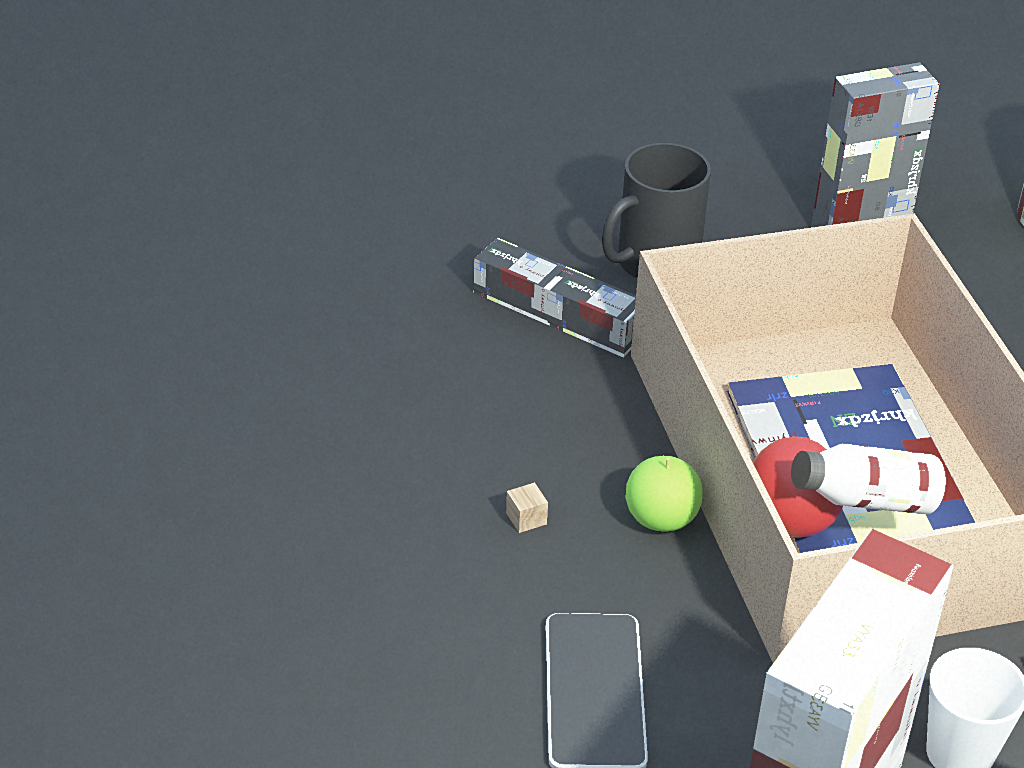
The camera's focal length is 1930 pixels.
- what is distance of the mug at column 658, row 208 to the camera
A. 309 cm B. 60 cm C. 104 cm D. 179 cm
- D
- Using depth, how far is the block at column 526, row 507 from the cup at column 973, row 696?
A. 39 cm B. 25 cm C. 11 cm D. 16 cm
- A
- Estimate depth: the box at column 875, row 144.
A. 182 cm B. 272 cm
- A
- Could you estimate how far the cup at column 973, row 696 is from the camera?
A. 572 cm B. 71 cm C. 143 cm D. 286 cm
- C
